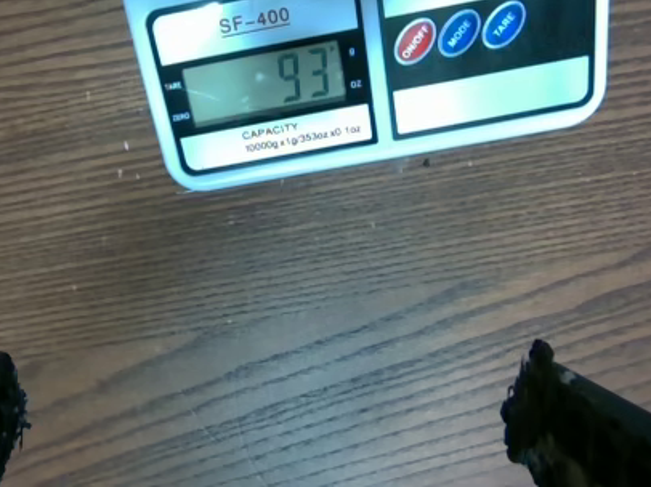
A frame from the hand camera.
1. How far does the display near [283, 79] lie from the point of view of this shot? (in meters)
~0.173 meters.
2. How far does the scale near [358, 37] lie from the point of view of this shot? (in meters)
~0.168 meters.
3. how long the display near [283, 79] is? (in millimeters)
~52 millimeters.
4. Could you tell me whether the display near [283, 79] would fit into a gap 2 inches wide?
Yes.
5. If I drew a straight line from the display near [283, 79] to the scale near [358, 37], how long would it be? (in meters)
~0.028 meters.
